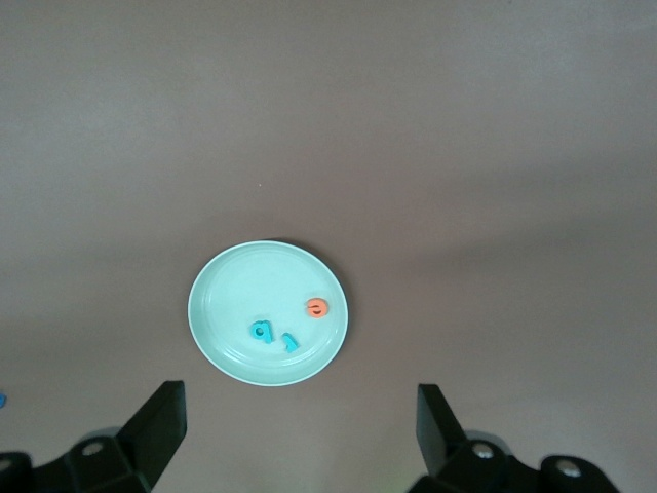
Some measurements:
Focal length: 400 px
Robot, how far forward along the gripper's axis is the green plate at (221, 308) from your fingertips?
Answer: 0.344 m
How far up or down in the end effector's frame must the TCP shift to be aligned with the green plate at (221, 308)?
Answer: 0.058 m down
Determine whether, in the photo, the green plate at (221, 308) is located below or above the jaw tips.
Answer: above
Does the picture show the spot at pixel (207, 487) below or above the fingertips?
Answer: below
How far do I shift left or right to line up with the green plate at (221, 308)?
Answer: 0.127 m left
